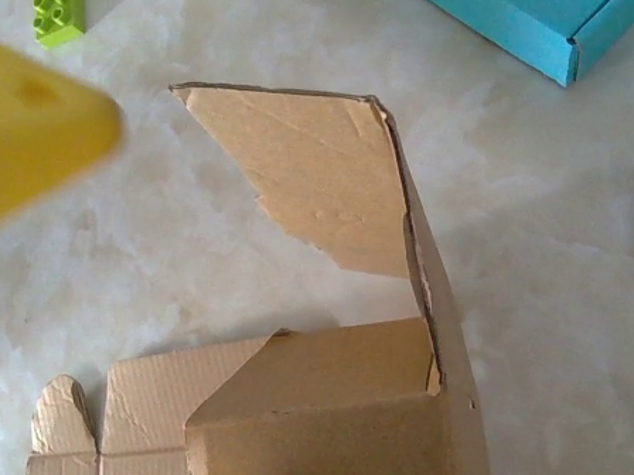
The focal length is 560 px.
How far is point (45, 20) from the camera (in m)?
0.354
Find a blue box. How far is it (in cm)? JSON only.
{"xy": [555, 14], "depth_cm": 22.4}
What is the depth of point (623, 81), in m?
0.240
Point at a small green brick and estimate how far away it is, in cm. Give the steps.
Location: (58, 21)
Opposite edges: (34, 6), (84, 6)
Apparent size = 84 - 34 = 50 px
Physical size: about 3.1 cm
Depth = focal length * physical size / apparent size = 560 * 3.1 / 50 = 34.7 cm
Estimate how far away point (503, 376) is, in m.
0.235
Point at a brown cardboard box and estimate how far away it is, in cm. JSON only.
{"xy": [344, 427], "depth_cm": 9.2}
